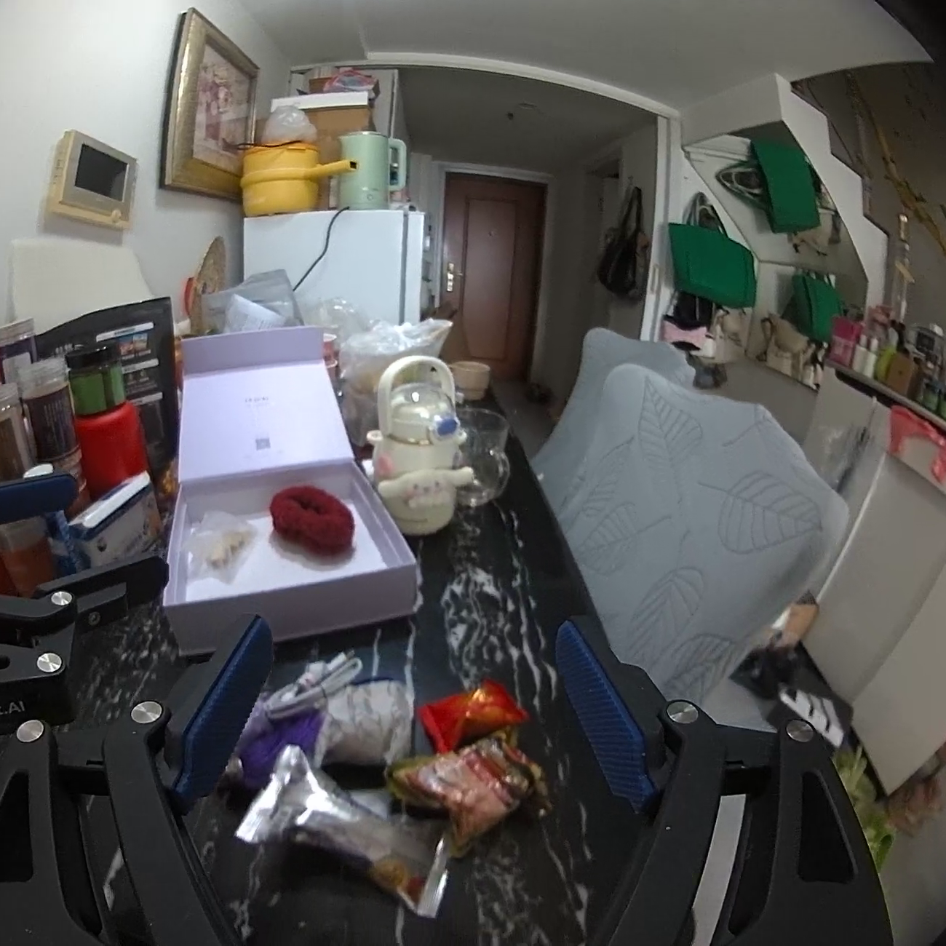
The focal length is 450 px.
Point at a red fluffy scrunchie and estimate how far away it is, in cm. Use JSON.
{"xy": [308, 517], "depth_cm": 45.2}
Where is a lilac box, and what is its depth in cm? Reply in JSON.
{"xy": [260, 415], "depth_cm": 57.4}
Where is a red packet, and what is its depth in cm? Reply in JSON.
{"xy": [454, 720], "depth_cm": 28.1}
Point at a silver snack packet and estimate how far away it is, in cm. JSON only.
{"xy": [300, 806], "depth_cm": 18.9}
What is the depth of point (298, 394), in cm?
61.5
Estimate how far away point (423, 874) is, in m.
0.19
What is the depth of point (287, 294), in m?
0.74
